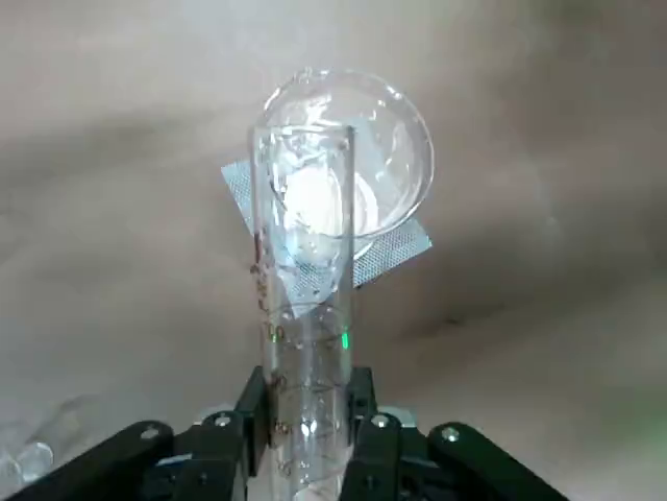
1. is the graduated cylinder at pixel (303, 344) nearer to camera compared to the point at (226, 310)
Yes
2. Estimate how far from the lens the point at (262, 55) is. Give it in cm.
Around 47.8 centimeters
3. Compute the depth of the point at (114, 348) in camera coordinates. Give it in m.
Around 0.397 meters
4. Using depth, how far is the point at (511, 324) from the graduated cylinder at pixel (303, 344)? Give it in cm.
Around 40.3 centimeters
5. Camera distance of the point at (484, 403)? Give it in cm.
Around 44.3 centimeters
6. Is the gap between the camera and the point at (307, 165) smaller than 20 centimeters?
Yes
